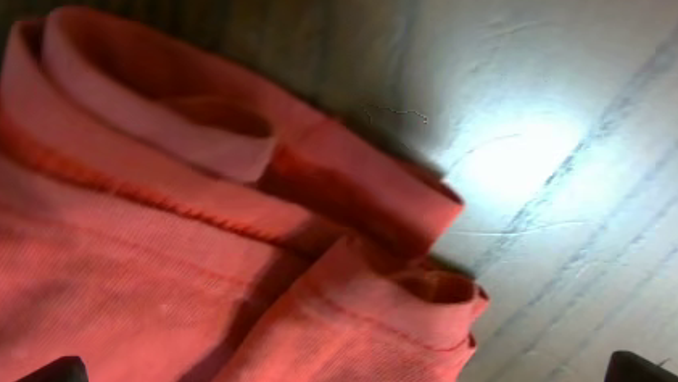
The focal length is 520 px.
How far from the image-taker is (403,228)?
0.125 m

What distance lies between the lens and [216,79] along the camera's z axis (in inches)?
4.20

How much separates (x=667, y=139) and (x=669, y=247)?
3.6 cm

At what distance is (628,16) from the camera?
0.114 meters

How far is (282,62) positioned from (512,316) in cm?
10.1

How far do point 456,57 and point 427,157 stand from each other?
24 millimetres

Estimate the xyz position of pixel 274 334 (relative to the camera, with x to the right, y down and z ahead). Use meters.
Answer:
(-0.015, 0.034, 0.121)

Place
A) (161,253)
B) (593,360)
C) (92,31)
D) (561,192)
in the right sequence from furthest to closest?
(593,360) > (561,192) > (161,253) > (92,31)

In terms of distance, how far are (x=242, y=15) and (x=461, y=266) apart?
0.086 metres

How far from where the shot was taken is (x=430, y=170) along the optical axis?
12.8cm

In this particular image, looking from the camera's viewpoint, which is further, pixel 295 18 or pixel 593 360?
pixel 593 360

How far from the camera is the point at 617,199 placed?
0.453ft

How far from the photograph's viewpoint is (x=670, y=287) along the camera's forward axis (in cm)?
15.7

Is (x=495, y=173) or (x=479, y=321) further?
(x=479, y=321)

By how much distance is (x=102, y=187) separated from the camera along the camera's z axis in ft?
0.345

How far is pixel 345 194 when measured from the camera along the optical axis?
4.71 inches

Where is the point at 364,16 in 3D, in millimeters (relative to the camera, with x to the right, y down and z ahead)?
(5, -36, 109)

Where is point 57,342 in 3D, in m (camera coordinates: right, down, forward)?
(-0.066, 0.035, 0.121)

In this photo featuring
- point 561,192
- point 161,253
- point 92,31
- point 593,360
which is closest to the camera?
point 92,31

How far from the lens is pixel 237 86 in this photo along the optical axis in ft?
0.354

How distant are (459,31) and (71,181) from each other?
0.085m

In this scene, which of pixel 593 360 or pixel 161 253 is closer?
pixel 161 253

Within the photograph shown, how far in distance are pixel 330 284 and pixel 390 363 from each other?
28 mm
